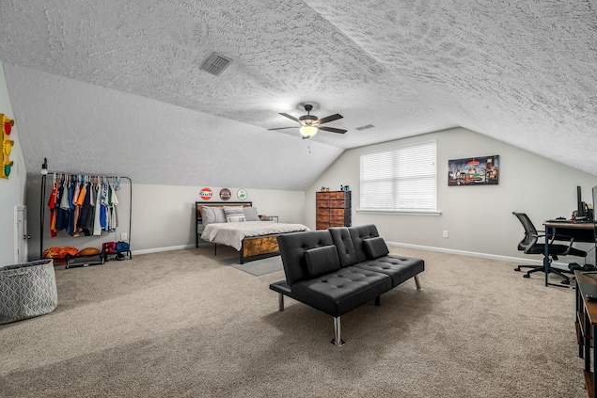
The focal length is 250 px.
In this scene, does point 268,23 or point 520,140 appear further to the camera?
point 520,140

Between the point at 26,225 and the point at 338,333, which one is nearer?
the point at 338,333

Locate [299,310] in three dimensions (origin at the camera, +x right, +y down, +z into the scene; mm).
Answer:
(11, 1133, 2551)

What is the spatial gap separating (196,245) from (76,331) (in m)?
3.98

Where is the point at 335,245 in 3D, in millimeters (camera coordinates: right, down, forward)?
(419, 523, 2860)

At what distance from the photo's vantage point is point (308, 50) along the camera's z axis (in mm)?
2555

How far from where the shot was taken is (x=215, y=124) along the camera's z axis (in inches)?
185

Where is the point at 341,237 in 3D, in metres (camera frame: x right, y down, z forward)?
(0.52, 0.46, 3.01)

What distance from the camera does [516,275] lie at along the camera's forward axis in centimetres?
370

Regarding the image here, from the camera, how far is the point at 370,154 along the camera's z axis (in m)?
6.70

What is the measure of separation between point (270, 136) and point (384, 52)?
360cm

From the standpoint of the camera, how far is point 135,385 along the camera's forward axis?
4.98 ft

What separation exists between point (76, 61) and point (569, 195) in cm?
709

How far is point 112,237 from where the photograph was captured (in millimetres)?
5046

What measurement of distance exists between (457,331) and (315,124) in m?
3.10

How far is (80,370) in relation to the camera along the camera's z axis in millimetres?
1655

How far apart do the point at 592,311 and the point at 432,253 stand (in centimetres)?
435

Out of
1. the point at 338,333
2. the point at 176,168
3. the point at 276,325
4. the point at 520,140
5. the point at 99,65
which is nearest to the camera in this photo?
the point at 338,333

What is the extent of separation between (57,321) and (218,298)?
1429 mm

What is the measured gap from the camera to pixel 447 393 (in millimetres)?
1434

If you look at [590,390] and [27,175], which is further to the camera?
[27,175]

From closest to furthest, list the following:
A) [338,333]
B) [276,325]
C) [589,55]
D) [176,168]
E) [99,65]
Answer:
[589,55] < [338,333] < [276,325] < [99,65] < [176,168]

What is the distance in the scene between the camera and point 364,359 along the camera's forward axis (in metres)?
1.75
